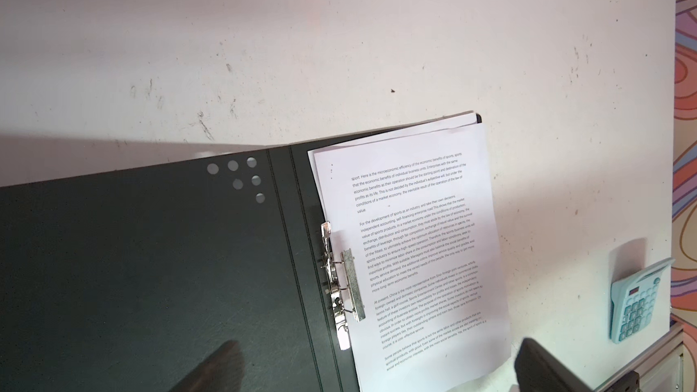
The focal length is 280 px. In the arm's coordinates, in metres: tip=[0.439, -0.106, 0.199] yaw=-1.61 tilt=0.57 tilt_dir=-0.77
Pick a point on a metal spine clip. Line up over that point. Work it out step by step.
Metal spine clip: at (343, 304)
Going straight down, the gripper lands at: (293, 250)
Gap right in the image ≈ 0.051 m
Gap up in the image ≈ -0.059 m
Image right, in the arm's axes = (cos(yaw), sin(yaw)) = (cos(-1.61), sin(-1.61)) = (-0.039, -0.999)
Image up, in the arm's axes = (-sin(yaw), cos(yaw)) = (0.999, -0.039)
Move = gap right × image right + gap up × image up = 0.051 × (-0.039, -0.999) + (-0.059) × (0.999, -0.039) = (-0.061, -0.049) m
Goal = tip + move = (0.439, -0.106) + (-0.061, -0.049) = (0.378, -0.155) m
Length of the move = √((-0.061)² + (-0.049)²) = 0.078 m
Lined up already (within 0.02 m)? 0.078 ≥ 0.02, so no
